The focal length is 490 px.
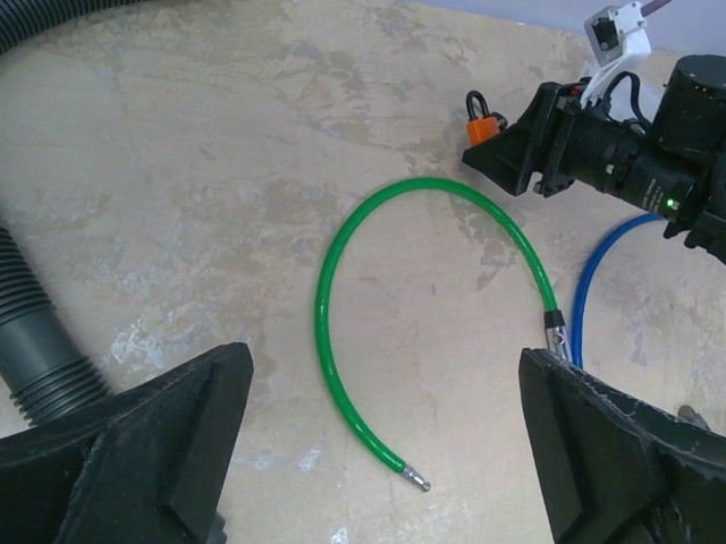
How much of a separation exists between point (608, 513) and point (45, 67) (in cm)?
46.5

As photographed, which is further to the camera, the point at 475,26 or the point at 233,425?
the point at 475,26

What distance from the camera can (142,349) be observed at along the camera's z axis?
0.374 meters

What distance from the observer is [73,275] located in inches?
14.50

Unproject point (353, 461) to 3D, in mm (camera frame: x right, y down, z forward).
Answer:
(-7, 161, 415)

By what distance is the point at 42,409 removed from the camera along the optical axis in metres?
0.305

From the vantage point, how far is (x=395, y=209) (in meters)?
0.486

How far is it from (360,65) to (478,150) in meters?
0.152

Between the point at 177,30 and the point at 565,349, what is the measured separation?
489mm

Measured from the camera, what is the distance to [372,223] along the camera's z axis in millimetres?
472

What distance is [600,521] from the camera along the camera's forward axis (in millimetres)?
84

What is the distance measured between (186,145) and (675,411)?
0.635 m

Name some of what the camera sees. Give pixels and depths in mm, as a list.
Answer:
- blue hose [601, 245]: 583 mm

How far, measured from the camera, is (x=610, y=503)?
80 millimetres

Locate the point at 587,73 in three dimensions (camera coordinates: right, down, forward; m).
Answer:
(0.313, -0.278, 0.652)

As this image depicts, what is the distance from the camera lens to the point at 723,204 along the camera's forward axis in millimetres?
326

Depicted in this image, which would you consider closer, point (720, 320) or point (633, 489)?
point (633, 489)

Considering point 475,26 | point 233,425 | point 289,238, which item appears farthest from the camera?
point 475,26
